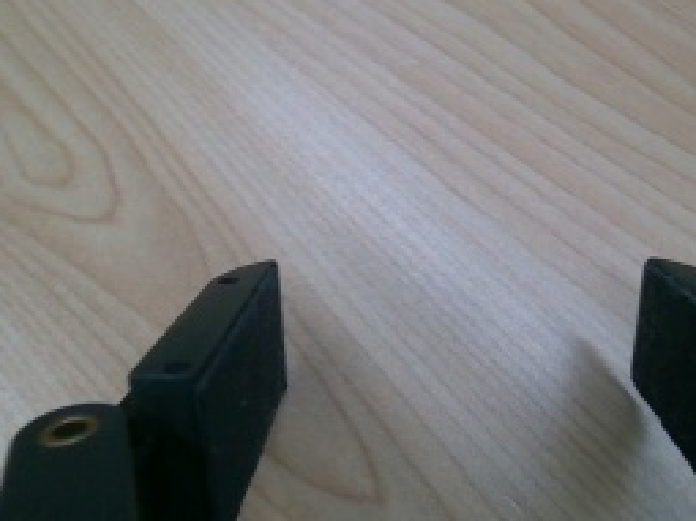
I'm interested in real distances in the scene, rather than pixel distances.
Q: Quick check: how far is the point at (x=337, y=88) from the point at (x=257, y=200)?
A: 4 cm
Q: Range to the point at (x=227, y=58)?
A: 15 cm
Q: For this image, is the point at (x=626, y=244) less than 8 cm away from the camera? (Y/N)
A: N
